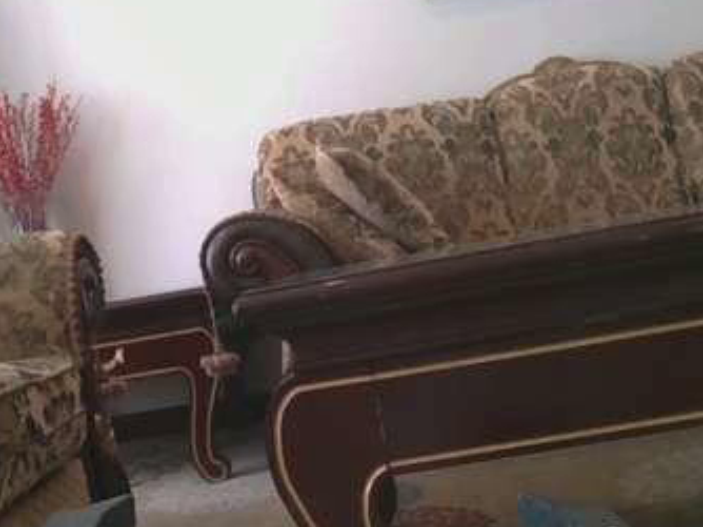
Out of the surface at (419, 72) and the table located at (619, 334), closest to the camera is the table located at (619, 334).
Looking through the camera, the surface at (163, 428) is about 9.2ft away.
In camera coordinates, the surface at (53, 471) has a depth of 4.0ft.
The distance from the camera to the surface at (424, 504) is 5.4ft.
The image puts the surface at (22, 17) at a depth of 9.4ft.
